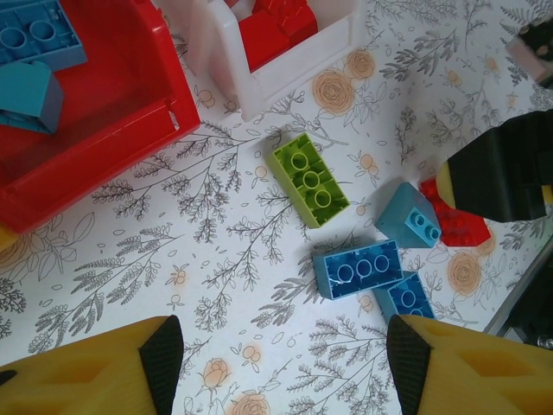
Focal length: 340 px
> Keeping the gripper still, would the pale-blue wedge need to go left to be in line with it?
A) No
B) Yes
B)
> Tell me if the gripper is on the right or left side of the blue brick @ [356, 269] as shown in the photo.
A) right
B) left
B)
> Does pushing the gripper 0.067 m ahead make its fingertips undershoot the blue brick @ [356, 269]?
A) Yes
B) No
A)
> If the gripper were moved 0.4 m forward, would its fingertips stop short of the pale-blue wedge?
A) No
B) Yes
A)
